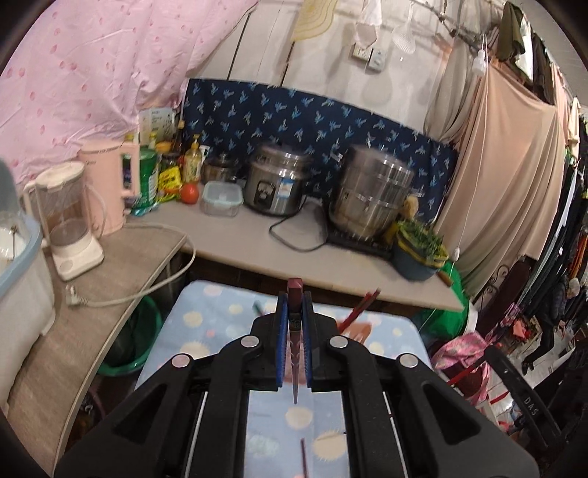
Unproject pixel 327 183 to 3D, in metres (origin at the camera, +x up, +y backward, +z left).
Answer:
(0.280, -1.117, -0.166)

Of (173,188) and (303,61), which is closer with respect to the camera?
(173,188)

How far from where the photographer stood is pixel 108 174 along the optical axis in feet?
1.341

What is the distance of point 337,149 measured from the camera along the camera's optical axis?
3.278ft

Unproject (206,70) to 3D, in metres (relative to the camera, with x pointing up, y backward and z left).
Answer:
(0.888, -0.882, 0.468)

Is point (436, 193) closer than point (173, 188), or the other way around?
point (173, 188)

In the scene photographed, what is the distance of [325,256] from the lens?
2.478ft

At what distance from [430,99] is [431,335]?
126.2cm

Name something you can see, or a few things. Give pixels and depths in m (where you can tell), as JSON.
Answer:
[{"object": "blender", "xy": [70, 221]}, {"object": "dark red chopstick", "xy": [295, 353]}, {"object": "steel steamer pot", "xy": [375, 195], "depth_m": 0.719}, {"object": "counter", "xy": [257, 239], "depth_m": 0.729}, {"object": "rice cooker", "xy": [276, 188], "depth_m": 0.805}, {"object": "loose power cable", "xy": [147, 291]}]

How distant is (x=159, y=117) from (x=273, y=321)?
108.0 cm

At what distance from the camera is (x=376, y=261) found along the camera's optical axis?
2.694 feet

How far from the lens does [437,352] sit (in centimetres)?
82.8

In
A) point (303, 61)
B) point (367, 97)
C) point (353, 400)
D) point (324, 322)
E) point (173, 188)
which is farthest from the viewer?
point (367, 97)

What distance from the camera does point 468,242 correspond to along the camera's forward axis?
3.411 ft

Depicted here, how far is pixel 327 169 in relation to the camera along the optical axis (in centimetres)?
107.0

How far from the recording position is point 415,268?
28.68 inches

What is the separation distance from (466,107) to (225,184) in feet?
4.102

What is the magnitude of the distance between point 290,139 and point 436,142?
75.5 cm
